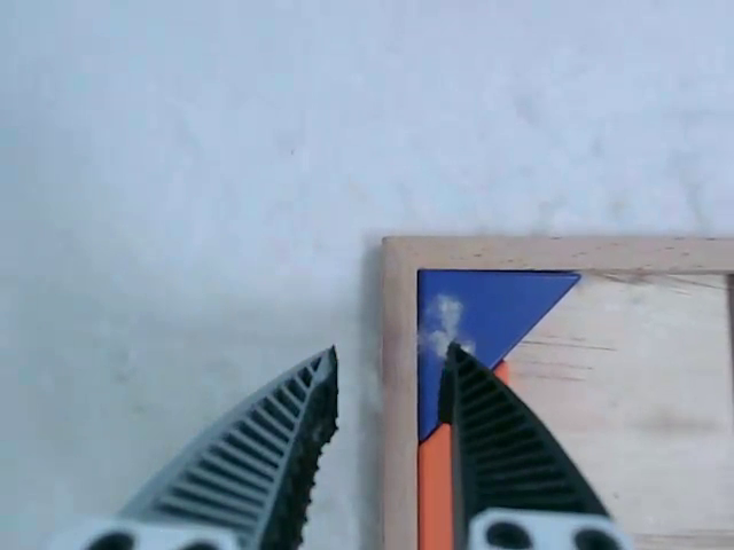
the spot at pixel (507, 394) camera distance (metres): 0.110
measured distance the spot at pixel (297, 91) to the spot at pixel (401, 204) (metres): 0.043
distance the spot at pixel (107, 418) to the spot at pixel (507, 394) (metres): 0.102
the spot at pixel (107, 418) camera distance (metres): 0.138
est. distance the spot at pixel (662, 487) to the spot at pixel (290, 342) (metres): 0.108
